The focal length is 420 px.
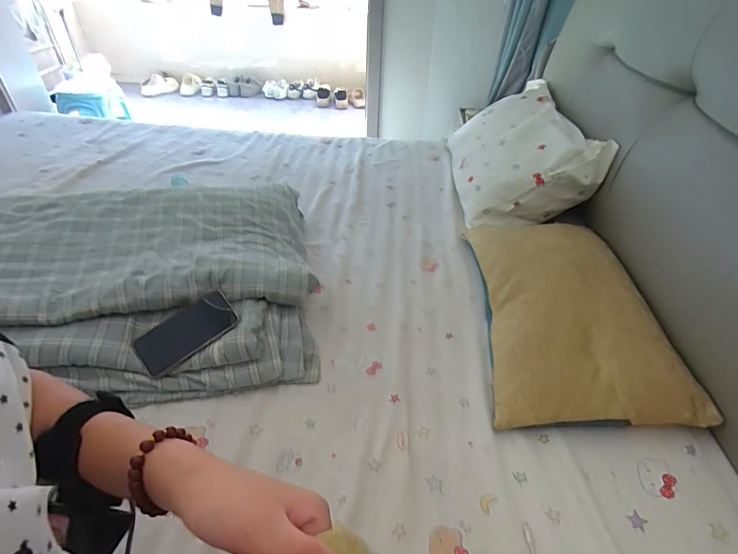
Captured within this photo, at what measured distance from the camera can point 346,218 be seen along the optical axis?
1085 millimetres

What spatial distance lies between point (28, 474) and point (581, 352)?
2.245ft

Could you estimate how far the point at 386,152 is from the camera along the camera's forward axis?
4.654 feet

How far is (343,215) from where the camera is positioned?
3.601 ft

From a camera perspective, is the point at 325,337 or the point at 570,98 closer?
the point at 325,337

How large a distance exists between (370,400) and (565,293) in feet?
1.297

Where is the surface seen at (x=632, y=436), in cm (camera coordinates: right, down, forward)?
(39.7, 24.0, 63.2)

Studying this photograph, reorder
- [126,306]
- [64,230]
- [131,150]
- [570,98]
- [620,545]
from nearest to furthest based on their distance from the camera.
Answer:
[620,545]
[126,306]
[64,230]
[570,98]
[131,150]

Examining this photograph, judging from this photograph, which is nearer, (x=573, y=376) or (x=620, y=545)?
(x=620, y=545)

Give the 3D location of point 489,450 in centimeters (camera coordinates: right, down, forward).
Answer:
(17.7, 25.7, 62.0)

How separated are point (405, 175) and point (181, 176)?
0.653 m

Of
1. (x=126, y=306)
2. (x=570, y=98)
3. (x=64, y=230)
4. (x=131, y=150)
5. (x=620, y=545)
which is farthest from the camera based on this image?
(x=131, y=150)

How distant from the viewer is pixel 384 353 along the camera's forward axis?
0.774 meters

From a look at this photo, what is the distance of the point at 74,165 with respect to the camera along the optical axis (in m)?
1.230

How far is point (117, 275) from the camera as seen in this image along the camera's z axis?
714 millimetres

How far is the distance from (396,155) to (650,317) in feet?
2.993

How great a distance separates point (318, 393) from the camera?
2.284 feet

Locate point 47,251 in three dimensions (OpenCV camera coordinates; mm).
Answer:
(-573, -46, 750)

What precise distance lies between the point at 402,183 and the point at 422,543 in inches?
37.35

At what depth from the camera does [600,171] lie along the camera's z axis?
2.954 feet

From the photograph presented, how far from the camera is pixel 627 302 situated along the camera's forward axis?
723 millimetres

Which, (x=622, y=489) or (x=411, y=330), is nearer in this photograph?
(x=622, y=489)

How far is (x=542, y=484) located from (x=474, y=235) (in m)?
0.537
